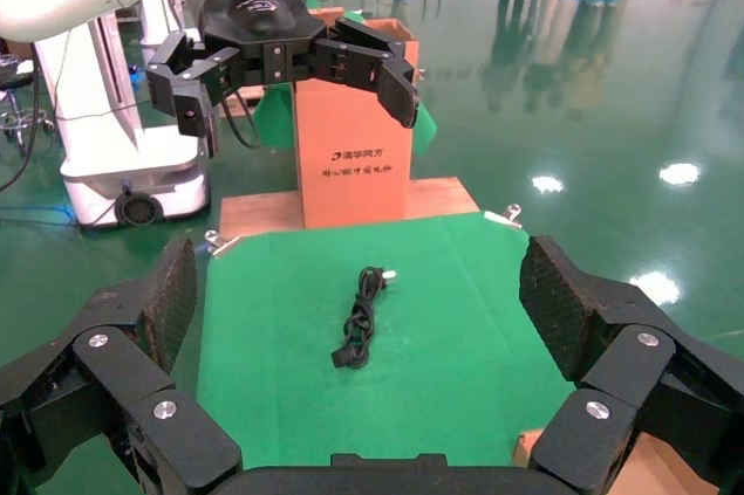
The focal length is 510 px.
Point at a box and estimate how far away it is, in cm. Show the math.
Position in the image: (352, 141)
Edges: (297, 154), (412, 150)
Span in pixels = √((412 - 297)² + (154 - 150)²) = 115 px
Real span ≈ 39.2 cm
Distance from the camera = focal length · real span / span in pixels = 510 · 39.2 / 115 = 173.8 cm
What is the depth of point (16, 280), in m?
1.962
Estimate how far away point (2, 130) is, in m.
3.049
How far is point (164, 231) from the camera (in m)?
2.202
